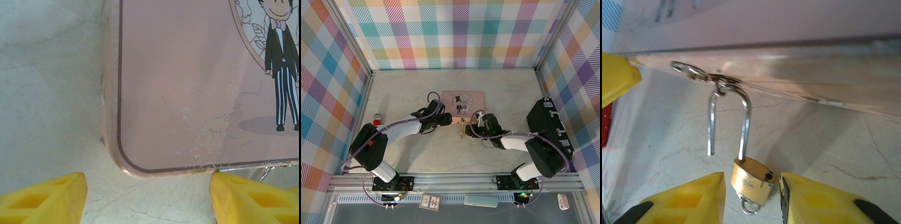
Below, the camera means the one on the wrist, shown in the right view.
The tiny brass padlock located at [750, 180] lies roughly 1 inch from the fingertips.
